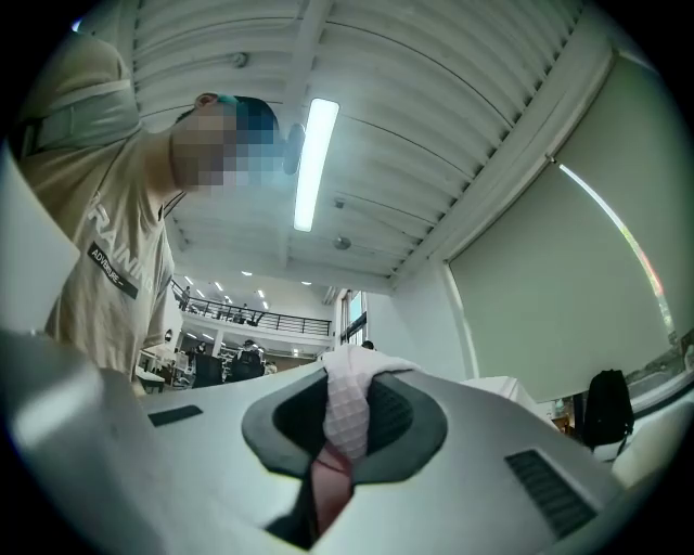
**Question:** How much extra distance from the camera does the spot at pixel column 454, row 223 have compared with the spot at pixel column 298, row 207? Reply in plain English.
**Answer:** The difference in camera distance, the spot at pixel column 454, row 223 minus the spot at pixel column 298, row 207, is 0.30 metres.

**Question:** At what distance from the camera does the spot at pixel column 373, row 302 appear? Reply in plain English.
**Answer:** Relative to the camera, the spot at pixel column 373, row 302 sits at a depth of 3.80 metres.

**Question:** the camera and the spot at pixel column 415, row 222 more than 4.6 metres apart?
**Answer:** No.

